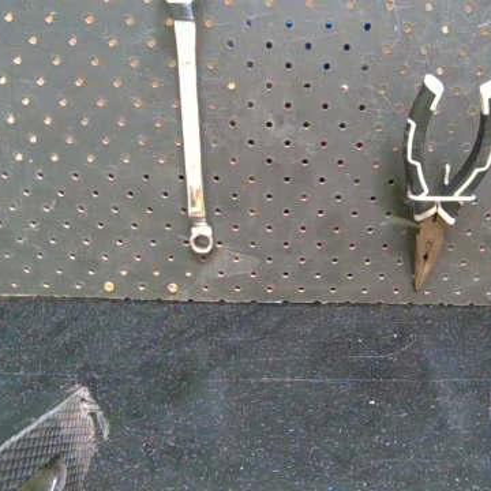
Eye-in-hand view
Does the pegboard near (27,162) lie on the left-hand or right-hand side of the gripper?
Pretty sure it's left.
Is my end effector aligned on the wrench near (194,212) inside 4.5 cm?
no
How much further along its pointing direction must the tool tip go to reach the level of the pegboard?
23.6 cm ahead.
